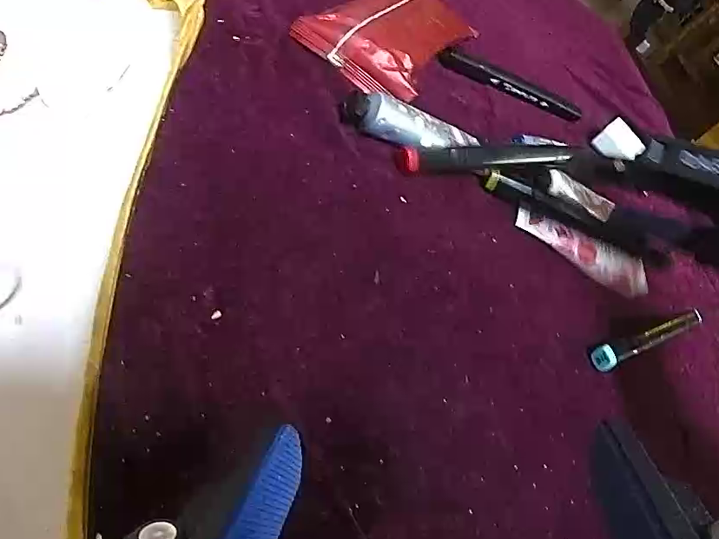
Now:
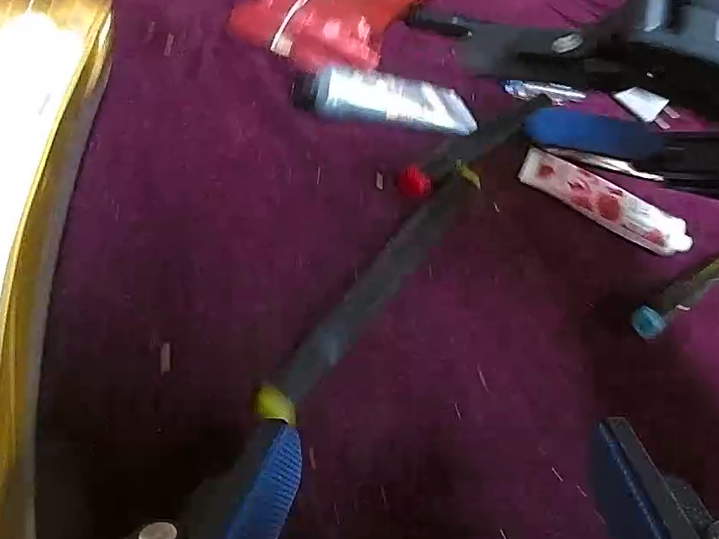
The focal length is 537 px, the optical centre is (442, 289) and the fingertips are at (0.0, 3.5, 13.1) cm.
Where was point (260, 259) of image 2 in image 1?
[301, 254]
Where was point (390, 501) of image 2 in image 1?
[380, 497]
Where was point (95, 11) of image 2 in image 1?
[188, 2]
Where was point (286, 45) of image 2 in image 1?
[340, 63]
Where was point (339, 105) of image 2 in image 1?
[383, 127]
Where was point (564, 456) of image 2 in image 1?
[528, 464]
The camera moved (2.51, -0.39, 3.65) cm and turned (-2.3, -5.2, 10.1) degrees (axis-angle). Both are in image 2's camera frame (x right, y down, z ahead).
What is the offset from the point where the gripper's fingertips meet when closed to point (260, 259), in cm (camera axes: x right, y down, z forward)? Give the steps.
Same point in image 1: (301, 254)
Lens distortion: small
With the camera's turn undone = (301, 254) rotated by (2.3, 5.2, -10.1) degrees = (346, 254)
Parallax in x = 346 − 260 = 86 px
Pixels from centre = 346 − 442 = -96 px
Depth = (focal length × move right − pixels from centre × move ahead) / parallax = (537 × 2.51 − (-96) × 3.65) / 86 = (1347.87 − (-350.4)) / 86 = 1698.27 / 86 = 19.7 cm
Right of the camera ≈ -7.0 cm
Down from the camera ≈ -1.2 cm
Offset = (right, down, depth) − fingertips = (-7.0, -1.2, 19.7) − (0.0, 3.5, 13.1) = (-7.0, -4.7, 6.6) cm
Between the fingers? no
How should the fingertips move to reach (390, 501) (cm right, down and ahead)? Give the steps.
Same point in image 1: (380, 497)
Lens distortion: small
With the camera's turn undone = (380, 497) rotated by (2.3, 5.2, -10.1) degrees = (464, 475)
Parallax in x = 464 − 390 = 74 px
Pixels from centre = 464 − 442 = 22 px
Depth = (focal length × move right − pixels from centre × move ahead) / parallax = (537 × 2.51 − 22 × 3.65) / 74 = (1347.87 − 80.3) / 74 = 1267.57 / 74 = 17.1 cm
Right of the camera ≈ -1.8 cm
Down from the camera ≈ 7.2 cm
Offset = (right, down, depth) − fingertips = (-1.8, 7.2, 17.1) − (0.0, 3.5, 13.1) = (-1.8, 3.7, 4.0) cm
Between the fingers? no
